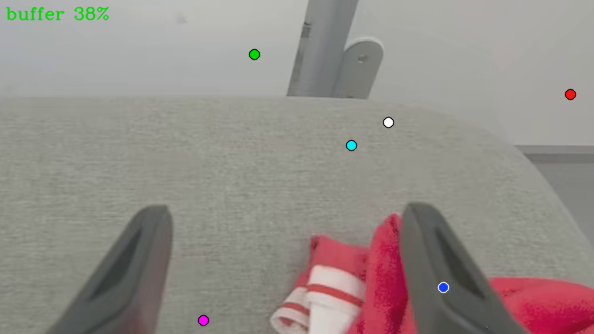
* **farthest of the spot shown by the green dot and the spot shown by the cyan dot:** the spot shown by the green dot
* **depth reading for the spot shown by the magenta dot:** 23.8 centimeters
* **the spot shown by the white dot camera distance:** 35.8 centimeters
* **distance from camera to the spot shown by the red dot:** 72.6 centimeters
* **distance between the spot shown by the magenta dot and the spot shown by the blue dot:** 17.0 centimeters
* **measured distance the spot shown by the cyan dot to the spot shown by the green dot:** 19.1 centimeters
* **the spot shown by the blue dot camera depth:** 8.6 centimeters
